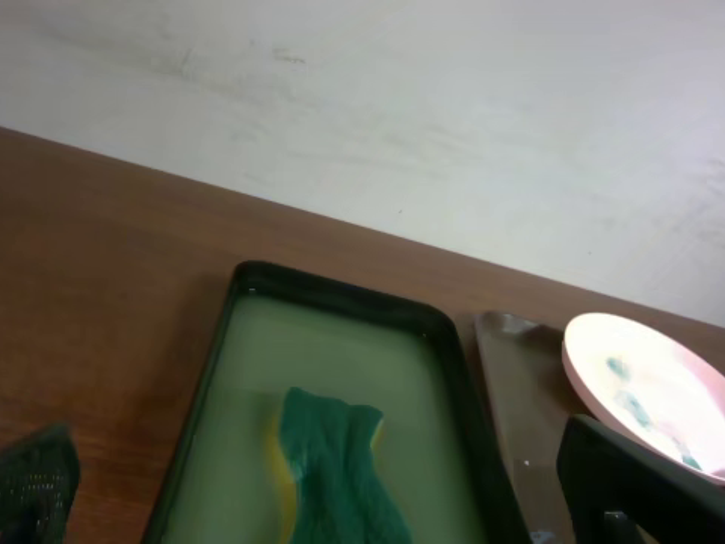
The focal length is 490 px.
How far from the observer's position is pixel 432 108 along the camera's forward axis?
0.572 m

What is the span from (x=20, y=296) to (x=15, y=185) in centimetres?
18.5

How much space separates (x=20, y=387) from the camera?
0.878 feet

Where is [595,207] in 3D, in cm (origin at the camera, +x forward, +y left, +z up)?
(65.1, -29.6, 8.2)

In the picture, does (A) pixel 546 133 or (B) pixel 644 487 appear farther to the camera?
(A) pixel 546 133

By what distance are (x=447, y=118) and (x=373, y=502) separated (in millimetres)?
449

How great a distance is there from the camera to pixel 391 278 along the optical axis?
0.544m

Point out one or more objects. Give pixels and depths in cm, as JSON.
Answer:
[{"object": "sponge", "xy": [337, 476], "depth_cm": 26.3}]

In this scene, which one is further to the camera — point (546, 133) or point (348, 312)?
point (546, 133)

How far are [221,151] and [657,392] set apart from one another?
0.535 m

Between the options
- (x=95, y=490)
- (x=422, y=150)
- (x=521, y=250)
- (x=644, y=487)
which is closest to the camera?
(x=644, y=487)

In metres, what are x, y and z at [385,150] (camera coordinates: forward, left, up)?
(0.594, -0.027, 0.146)

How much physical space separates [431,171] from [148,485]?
1.560ft

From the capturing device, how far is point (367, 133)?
1.909ft

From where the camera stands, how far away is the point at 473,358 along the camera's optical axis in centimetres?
46.0

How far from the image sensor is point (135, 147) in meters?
0.569

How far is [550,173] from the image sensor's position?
24.51 inches

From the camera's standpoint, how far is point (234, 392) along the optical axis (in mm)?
311
